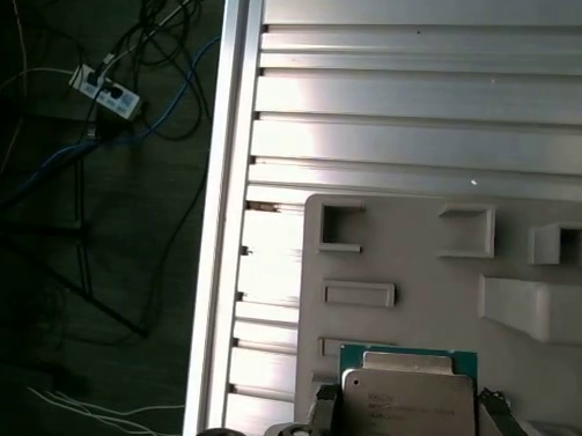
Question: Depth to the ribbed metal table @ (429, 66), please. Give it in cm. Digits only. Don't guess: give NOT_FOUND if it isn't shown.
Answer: 38.8

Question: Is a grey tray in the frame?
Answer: yes

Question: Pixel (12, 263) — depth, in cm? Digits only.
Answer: 132.7

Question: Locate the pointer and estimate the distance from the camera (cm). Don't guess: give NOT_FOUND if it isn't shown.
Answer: NOT_FOUND

